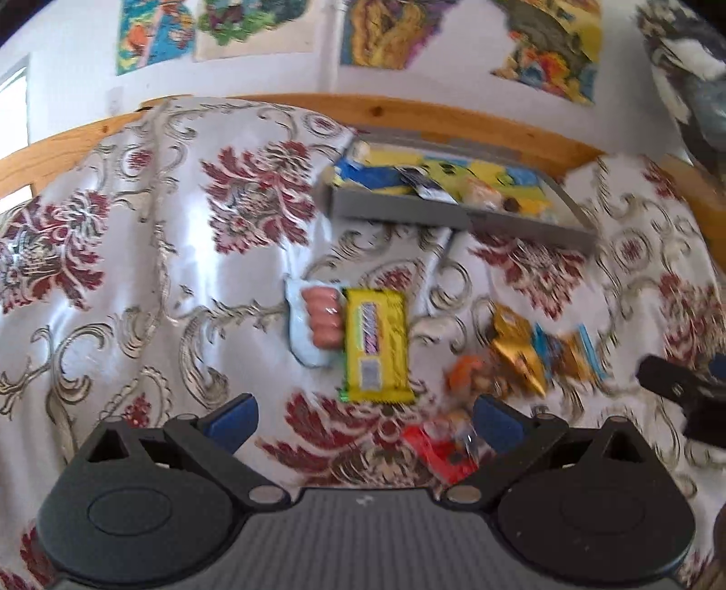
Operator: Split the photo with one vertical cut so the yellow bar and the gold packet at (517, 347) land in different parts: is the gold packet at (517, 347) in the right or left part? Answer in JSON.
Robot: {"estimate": "right"}
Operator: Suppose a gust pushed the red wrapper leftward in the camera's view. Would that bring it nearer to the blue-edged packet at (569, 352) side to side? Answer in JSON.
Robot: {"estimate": "no"}
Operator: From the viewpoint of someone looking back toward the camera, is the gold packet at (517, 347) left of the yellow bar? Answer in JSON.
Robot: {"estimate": "yes"}
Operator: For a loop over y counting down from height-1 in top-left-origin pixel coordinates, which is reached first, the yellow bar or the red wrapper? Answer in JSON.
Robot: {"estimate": "the red wrapper"}
